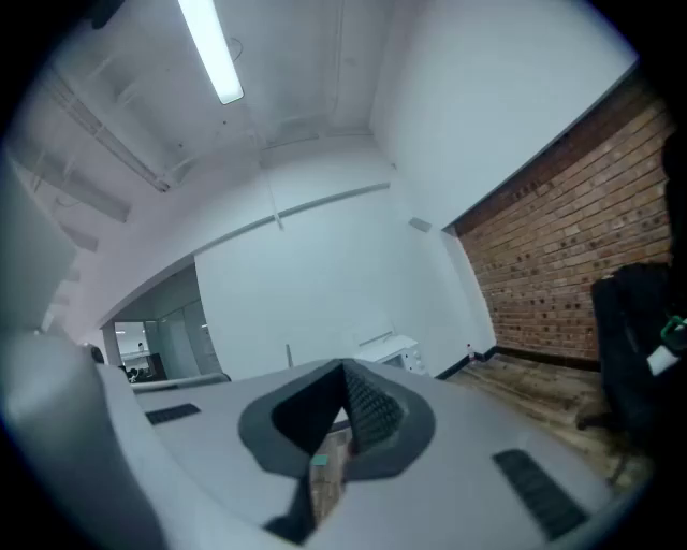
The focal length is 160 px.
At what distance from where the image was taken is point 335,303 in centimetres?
137.4

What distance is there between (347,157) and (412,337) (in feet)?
6.548

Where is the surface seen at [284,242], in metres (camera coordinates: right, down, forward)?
(-0.546, -0.319, 1.436)

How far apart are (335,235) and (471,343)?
171.9 centimetres

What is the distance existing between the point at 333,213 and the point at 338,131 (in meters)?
1.196

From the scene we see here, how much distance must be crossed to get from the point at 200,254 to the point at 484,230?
2.685 m

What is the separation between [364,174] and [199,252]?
6.334ft

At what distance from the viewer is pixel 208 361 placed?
4.293 feet

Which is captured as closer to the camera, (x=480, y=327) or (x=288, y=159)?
(x=480, y=327)

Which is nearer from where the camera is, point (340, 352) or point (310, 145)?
point (340, 352)

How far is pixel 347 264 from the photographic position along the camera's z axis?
1.439m

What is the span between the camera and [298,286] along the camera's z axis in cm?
137.8

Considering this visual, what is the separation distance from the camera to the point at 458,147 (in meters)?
0.842

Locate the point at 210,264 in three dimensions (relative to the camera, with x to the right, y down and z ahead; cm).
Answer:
(-132.2, -11.8, 135.0)

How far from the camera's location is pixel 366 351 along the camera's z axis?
1.216 metres

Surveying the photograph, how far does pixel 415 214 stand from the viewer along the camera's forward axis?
56.48 inches

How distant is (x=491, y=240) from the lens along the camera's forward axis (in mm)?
1051

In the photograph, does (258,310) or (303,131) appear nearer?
(258,310)

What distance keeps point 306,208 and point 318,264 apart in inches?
22.99

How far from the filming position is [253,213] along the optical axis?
1413 millimetres

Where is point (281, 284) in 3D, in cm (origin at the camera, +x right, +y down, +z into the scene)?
(-54.6, 6.5, 137.0)
